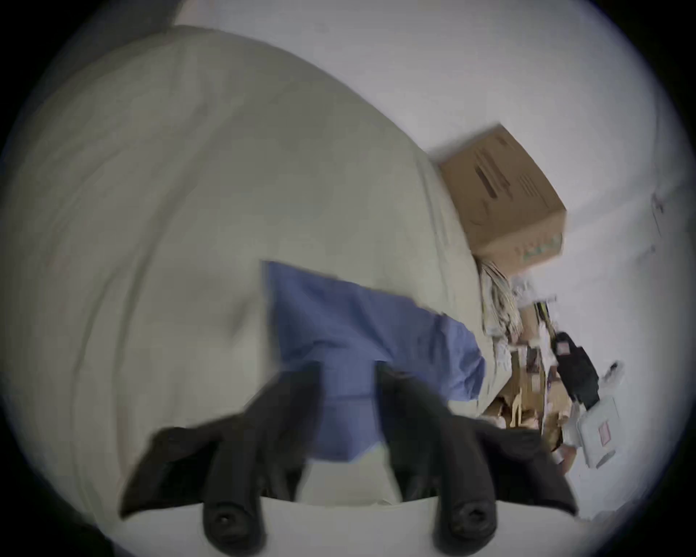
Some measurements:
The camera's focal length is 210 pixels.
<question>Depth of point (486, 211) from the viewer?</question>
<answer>Around 30.6 in.</answer>
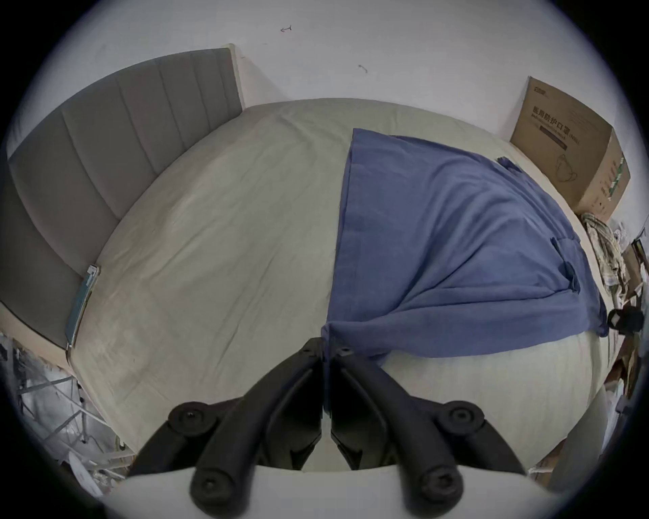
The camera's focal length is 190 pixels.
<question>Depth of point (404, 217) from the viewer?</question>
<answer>Around 8.6 in.</answer>
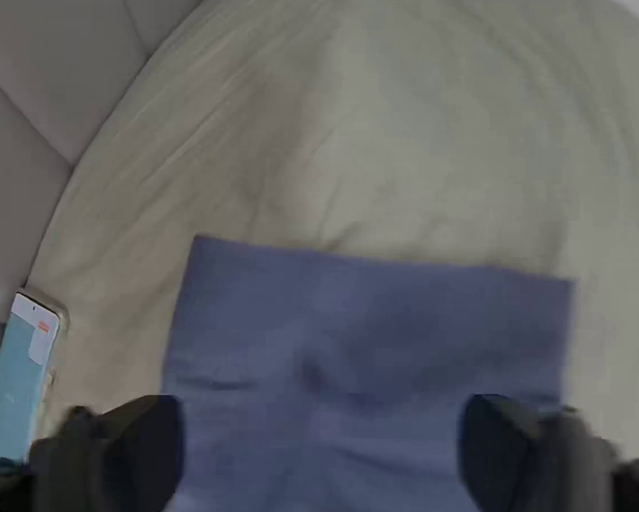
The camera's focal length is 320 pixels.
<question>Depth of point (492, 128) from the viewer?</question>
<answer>Around 9.7 in.</answer>
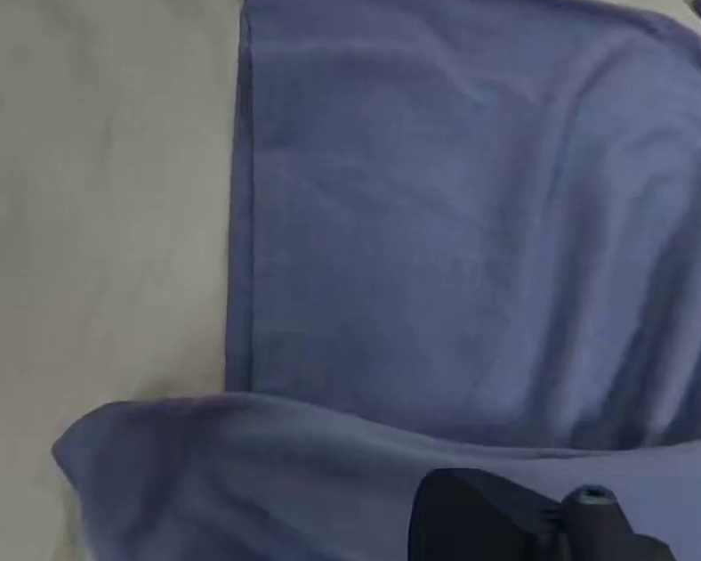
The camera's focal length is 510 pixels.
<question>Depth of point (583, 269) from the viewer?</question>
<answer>Around 8.6 in.</answer>
